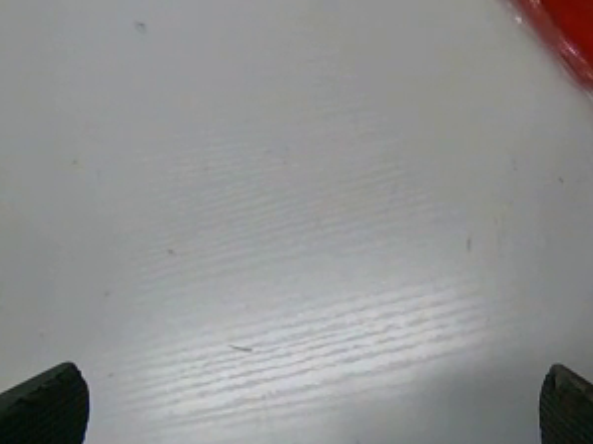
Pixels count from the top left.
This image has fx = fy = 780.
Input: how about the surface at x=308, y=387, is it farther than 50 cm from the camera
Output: No
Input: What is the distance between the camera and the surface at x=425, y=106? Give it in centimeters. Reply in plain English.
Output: Relative to the camera, the surface at x=425, y=106 sits at a depth of 36.7 cm.
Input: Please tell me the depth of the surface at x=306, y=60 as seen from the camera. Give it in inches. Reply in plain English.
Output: Looking through the camera, the surface at x=306, y=60 is about 15.0 in away.
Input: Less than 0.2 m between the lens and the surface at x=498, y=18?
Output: No
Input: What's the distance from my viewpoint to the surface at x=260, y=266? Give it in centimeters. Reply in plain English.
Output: The z-distance from the camera to the surface at x=260, y=266 is 36.6 cm.
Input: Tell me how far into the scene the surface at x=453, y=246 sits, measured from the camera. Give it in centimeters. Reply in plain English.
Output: From the viewpoint of this photo, the surface at x=453, y=246 is 35.2 cm away.
